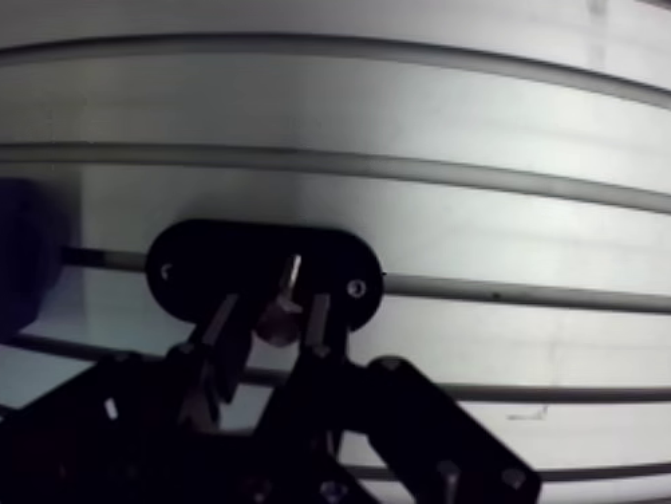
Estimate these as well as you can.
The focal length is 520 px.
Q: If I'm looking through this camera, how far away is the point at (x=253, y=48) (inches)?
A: 8.2
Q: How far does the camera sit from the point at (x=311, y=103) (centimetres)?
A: 20.8
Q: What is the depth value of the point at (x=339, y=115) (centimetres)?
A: 20.8
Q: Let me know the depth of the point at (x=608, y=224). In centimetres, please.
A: 21.0
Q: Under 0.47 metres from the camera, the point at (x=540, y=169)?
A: yes
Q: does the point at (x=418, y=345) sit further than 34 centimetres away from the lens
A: no
